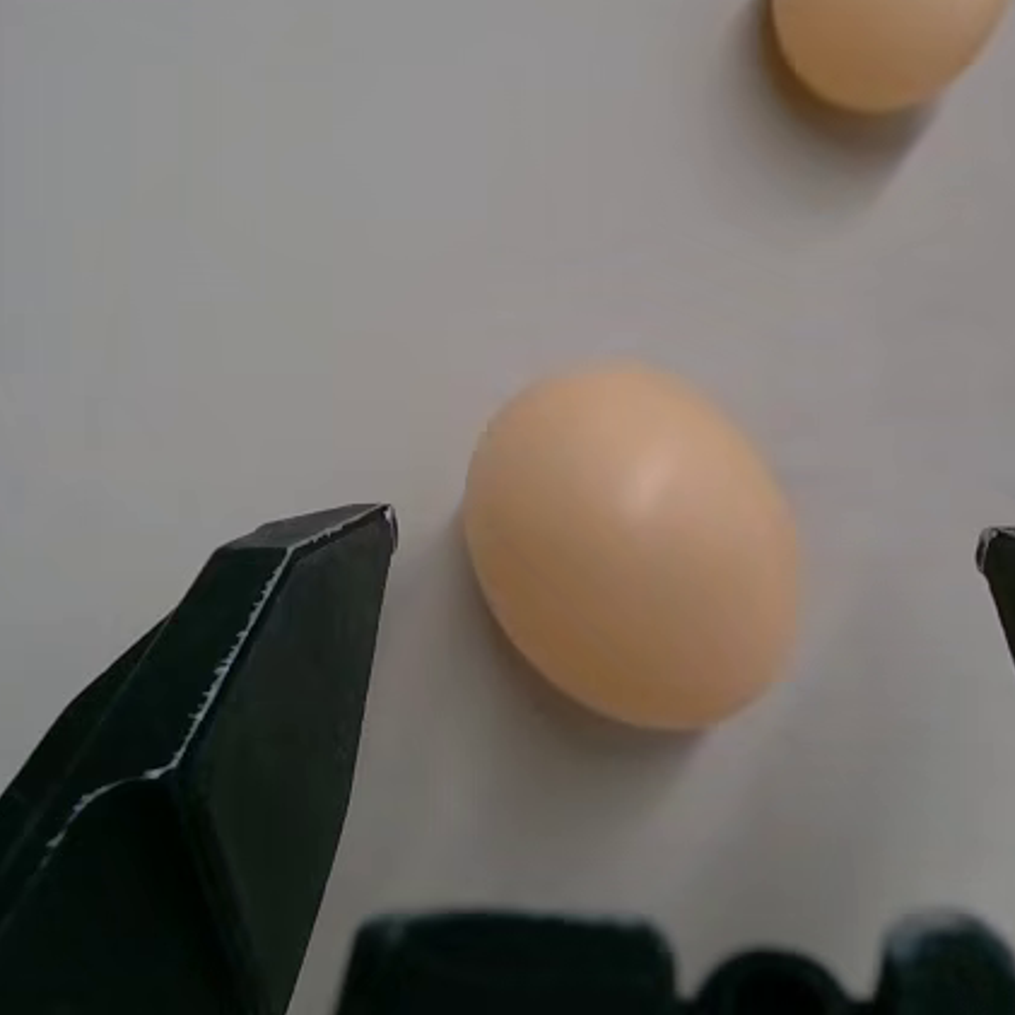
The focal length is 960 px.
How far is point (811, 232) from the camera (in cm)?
14.7
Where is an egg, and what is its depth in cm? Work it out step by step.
Location: (628, 519)
Edge pixels: (528, 388), (741, 707)
Apparent span = √((741 − 528)² + (707 − 388)²) = 384 px
Physical span ≈ 4.3 cm
Distance = focal length × physical span ÷ apparent span = 960 × 4.3 ÷ 384 = 10.8 cm
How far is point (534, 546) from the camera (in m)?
0.102
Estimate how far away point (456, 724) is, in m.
0.113
